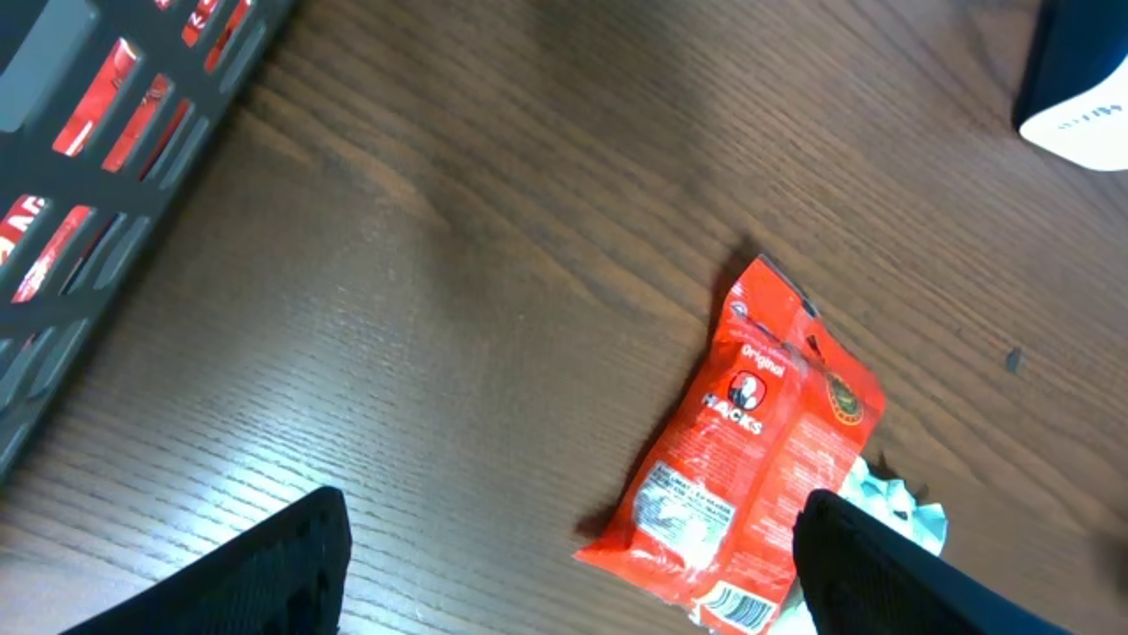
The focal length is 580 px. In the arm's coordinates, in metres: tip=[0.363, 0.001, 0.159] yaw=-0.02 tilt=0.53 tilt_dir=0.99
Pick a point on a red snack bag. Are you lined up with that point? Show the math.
Red snack bag: pixel (749, 448)
Spot straight below the gripper: (454, 386)
Error right in the picture ≈ 0.130 m
Error up in the picture ≈ -0.027 m
Picture right, in the arm's axes = (cos(yaw), sin(yaw)) = (cos(-0.02), sin(-0.02)) = (1.000, -0.020)
Picture up, in the arm's axes = (-sin(yaw), cos(yaw)) = (0.020, 1.000)
Move = error right * picture right + error up * picture up = 0.130 * (1.000, -0.020) + (-0.027) * (0.020, 1.000) = (0.129, -0.030) m
Target = tip + move = (0.363, 0.001) + (0.129, -0.030) = (0.492, -0.029) m
Distance to move = sqrt(0.129^2 + (-0.030)^2) = 0.132 m
Lined up (within 0.02 m)? 0.132 >= 0.02, so no
